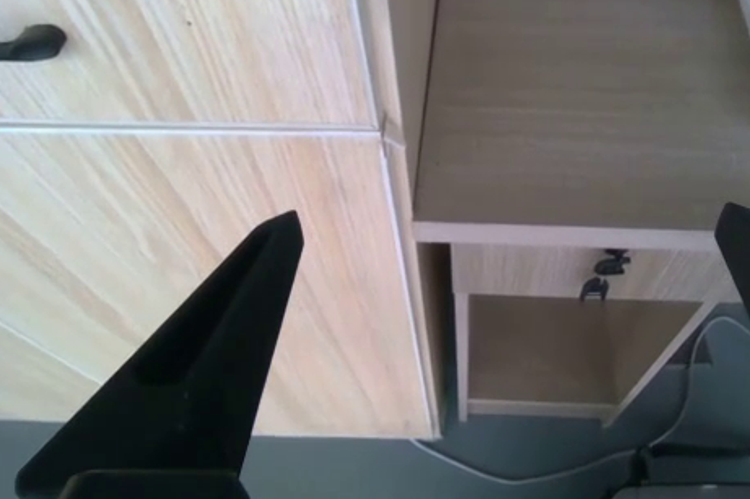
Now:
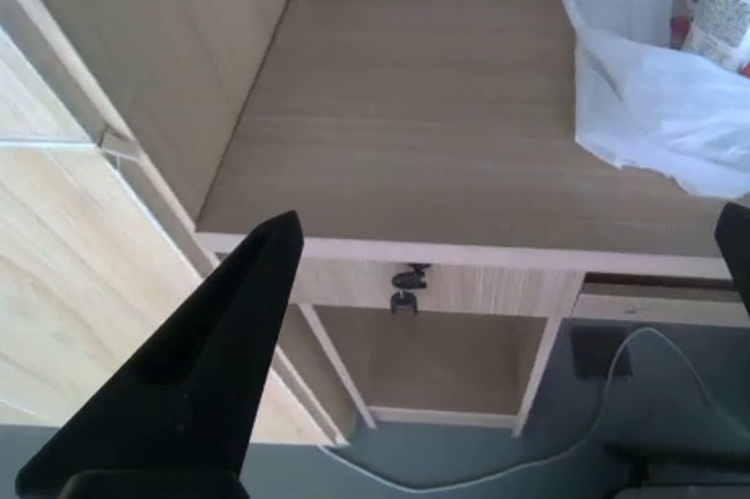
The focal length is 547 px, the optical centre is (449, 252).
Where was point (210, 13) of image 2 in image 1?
[420, 4]
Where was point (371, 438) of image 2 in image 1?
[462, 430]
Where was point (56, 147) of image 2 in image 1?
[337, 135]
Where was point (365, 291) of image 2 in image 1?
[544, 279]
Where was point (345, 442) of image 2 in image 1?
[439, 436]
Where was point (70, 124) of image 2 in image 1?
[367, 112]
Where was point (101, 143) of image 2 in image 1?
[384, 132]
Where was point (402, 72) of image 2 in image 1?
[573, 63]
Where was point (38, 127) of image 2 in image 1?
[331, 115]
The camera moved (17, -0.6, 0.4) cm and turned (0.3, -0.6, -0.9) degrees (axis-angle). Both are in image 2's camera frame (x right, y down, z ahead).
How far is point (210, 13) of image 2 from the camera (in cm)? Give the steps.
Match in image 1: (420, 4)
Lens distortion: small
With the camera's turn undone = (420, 4) rotated by (-0.3, 0.6, 0.9) degrees = (430, 7)
Disparity in x = 430 - 210 = 220 px
Pixels from centre = 430 - 449 = -19 px
Depth = (focal length · move right - pixels from centre · move ahead) / disparity = (547 · 17 - (-19) · 0.4) / 220 = (9299 - (-7.6)) / 220 = 9306.6 / 220 = 42.3 cm
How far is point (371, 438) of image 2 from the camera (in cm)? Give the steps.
Match in image 1: (462, 430)
Lens distortion: small
With the camera's turn undone = (462, 430) rotated by (-0.3, 0.6, 0.9) degrees = (465, 433)
Disparity in x = 465 - 371 = 94 px
Pixels from centre = 465 - 449 = 16 px
Depth = (focal length · move right - pixels from centre · move ahead) / disparity = (547 · 17 - 16 · 0.4) / 94 = (9299 - 6.4) / 94 = 9292.6 / 94 = 98.9 cm
